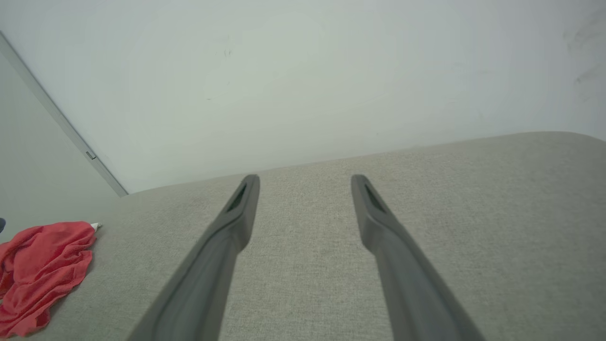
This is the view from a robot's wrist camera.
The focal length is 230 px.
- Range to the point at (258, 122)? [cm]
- I'd estimate 62.8 cm.
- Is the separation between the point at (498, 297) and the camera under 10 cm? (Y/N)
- N
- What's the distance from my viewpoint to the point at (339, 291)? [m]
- Looks like 0.229 m.
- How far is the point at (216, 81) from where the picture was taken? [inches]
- I'd estimate 23.2 in.
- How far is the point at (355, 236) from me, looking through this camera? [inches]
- 11.0 in, roughly.
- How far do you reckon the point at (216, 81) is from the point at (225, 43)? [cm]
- Around 9.6 cm, point to point.
